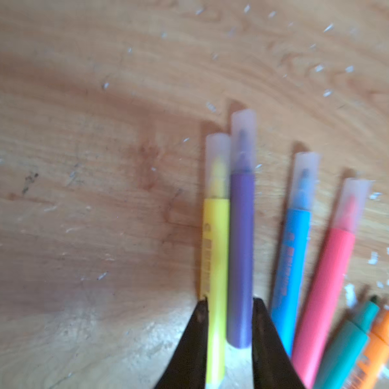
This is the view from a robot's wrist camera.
Depth-wise, along the approach, the yellow pen located at (x=216, y=269) lies in front of the fingers by 1 inch.
